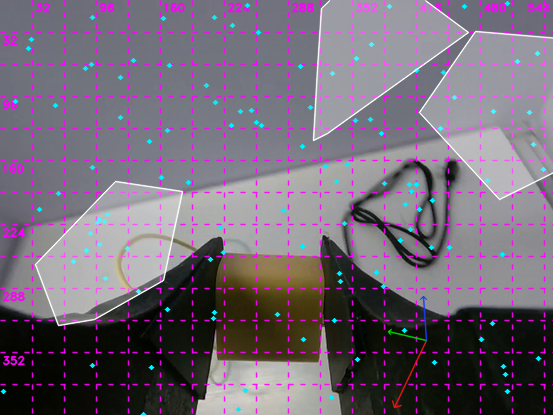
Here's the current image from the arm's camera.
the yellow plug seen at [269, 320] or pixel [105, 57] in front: the yellow plug seen at [269, 320]
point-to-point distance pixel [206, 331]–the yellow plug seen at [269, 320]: 1.0 inches
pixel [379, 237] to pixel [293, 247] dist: 6.0 inches
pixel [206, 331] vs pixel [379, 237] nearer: pixel [206, 331]
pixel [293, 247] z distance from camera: 24.2 inches
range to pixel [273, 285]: 4.9 inches
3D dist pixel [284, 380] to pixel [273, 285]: 17.6 inches
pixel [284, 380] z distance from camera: 19.9 inches
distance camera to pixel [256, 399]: 19.7 inches
